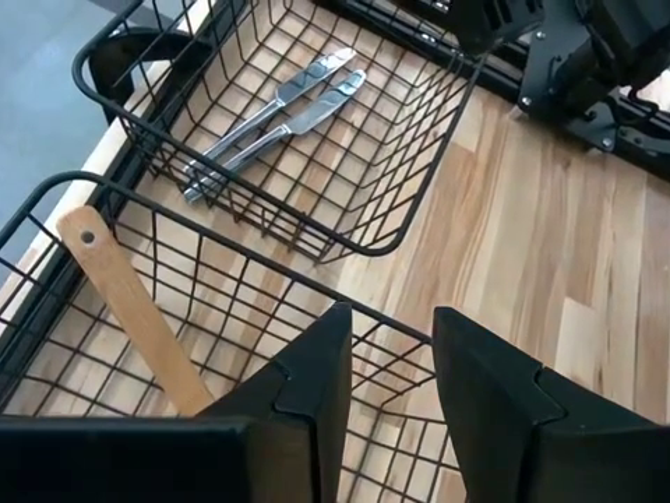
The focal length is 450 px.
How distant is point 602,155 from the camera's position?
1.740ft

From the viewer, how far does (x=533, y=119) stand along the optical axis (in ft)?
1.708

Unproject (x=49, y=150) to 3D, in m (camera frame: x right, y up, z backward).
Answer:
(-0.748, 0.265, -1.214)

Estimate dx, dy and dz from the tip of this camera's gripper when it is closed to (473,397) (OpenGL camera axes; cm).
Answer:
(1.0, -0.6, 3.0)

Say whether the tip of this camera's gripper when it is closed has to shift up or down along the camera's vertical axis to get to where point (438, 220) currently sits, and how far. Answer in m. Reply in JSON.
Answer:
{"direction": "up", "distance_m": 0.051}

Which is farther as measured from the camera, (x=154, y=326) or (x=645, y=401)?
(x=645, y=401)

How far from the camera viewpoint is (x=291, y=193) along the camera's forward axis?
40.9 centimetres

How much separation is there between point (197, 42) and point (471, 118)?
0.291m

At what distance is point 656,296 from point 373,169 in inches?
13.68

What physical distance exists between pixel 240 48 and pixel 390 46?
16.7cm

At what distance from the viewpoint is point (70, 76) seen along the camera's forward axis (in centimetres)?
129.5

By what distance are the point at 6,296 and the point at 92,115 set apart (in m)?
1.126

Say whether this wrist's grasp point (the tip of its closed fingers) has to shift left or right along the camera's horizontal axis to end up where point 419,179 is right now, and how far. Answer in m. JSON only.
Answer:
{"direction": "right", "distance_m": 0.070}

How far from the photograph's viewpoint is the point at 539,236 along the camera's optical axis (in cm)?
46.9

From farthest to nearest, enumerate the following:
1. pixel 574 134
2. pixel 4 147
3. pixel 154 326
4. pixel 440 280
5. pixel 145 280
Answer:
pixel 4 147
pixel 574 134
pixel 440 280
pixel 145 280
pixel 154 326

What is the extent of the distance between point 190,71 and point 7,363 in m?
0.271

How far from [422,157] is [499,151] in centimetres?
9.8

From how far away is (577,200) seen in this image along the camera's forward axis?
498 millimetres

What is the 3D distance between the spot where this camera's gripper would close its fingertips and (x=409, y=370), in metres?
0.294

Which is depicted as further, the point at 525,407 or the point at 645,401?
the point at 645,401

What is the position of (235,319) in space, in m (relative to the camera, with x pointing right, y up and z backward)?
(-0.079, -0.054, -0.363)

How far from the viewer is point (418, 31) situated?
1.615 feet

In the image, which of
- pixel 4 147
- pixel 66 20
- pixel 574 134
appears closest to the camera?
pixel 574 134

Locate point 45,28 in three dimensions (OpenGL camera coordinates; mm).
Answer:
(-827, 637, -1324)

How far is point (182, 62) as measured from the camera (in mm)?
399

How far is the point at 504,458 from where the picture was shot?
6.8cm
